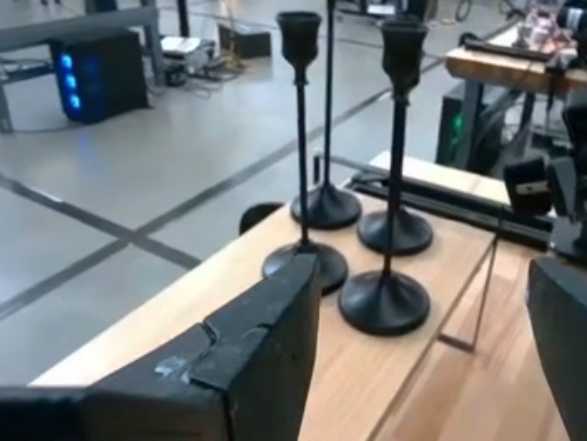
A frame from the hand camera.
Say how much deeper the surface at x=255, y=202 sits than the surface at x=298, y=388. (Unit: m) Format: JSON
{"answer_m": 2.55}

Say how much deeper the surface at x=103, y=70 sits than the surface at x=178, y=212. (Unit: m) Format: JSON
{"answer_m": 0.90}

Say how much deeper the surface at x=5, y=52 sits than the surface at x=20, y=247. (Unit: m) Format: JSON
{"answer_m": 1.21}

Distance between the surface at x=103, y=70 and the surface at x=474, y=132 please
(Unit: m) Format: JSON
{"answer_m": 2.44}

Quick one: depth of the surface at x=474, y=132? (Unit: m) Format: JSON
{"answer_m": 1.99}

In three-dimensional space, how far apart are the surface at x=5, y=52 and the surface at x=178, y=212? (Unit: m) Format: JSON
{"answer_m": 1.86}

